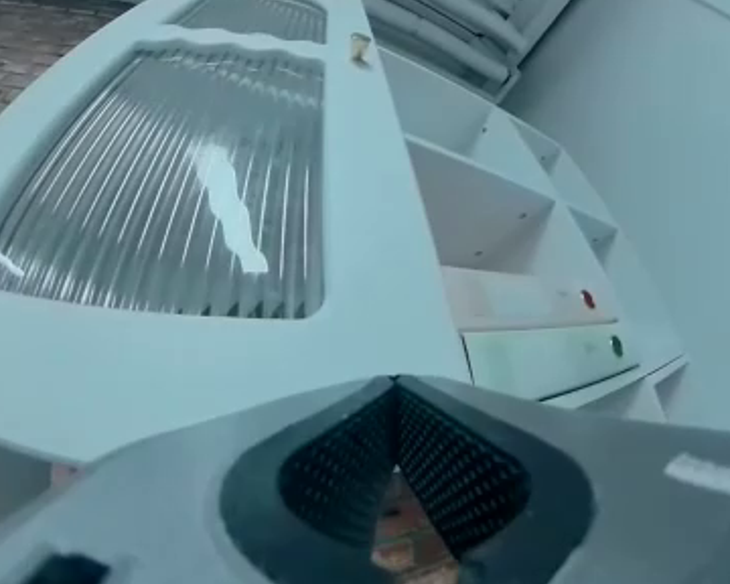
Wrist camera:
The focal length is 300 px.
Question: please estimate depth for the surface at [532, 49]
[centimetres] A rough figure will do.
Answer: 111 centimetres

Question: Is the distance from the camera to the surface at [495, 376] smaller than the distance from the camera to the surface at [439, 100]? Reply YES or NO.
Answer: YES

Question: what depth is the surface at [501, 57] at
[centimetres] A rough figure will do.
Answer: 103 centimetres

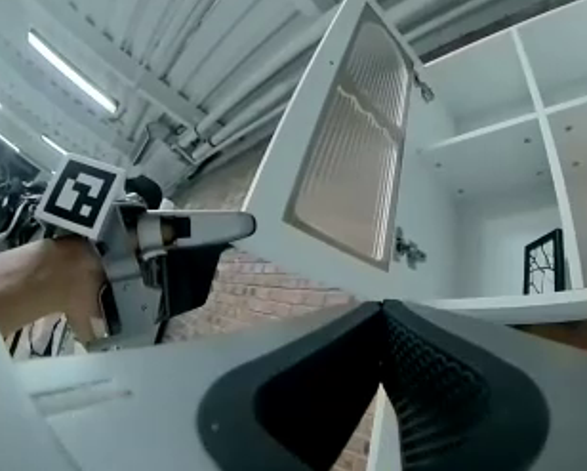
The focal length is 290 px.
Question: please estimate depth for the open door at [349, 143]
[centimetres] A rough figure will do.
Answer: 45 centimetres

Question: Is the distance from the camera to the surface at [462, 105] smaller than the distance from the camera to the surface at [414, 132]? Reply YES or NO.
Answer: NO

Question: what depth is the surface at [574, 206] at
[centimetres] A rough figure will do.
Answer: 42 centimetres

